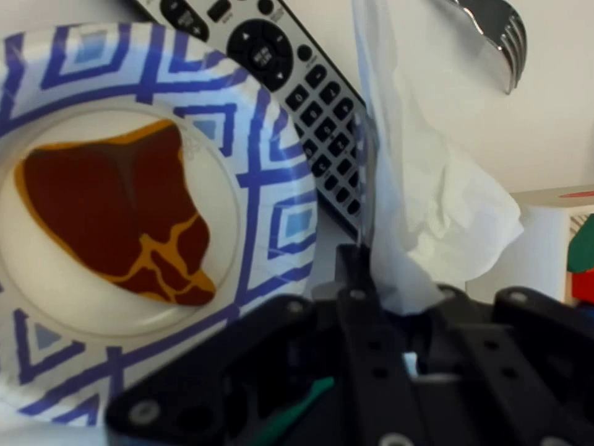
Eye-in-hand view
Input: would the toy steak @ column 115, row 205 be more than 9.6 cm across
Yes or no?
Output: no
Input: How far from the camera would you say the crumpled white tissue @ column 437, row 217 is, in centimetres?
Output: Estimated at 15.3 cm.
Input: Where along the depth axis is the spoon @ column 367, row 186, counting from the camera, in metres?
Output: About 0.154 m.
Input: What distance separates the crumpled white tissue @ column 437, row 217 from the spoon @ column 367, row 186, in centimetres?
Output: 2.6 cm
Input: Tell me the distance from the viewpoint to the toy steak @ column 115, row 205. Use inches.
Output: About 7.6 in from the camera.
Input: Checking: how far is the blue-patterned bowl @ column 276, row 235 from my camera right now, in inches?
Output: That's 8.2 in.
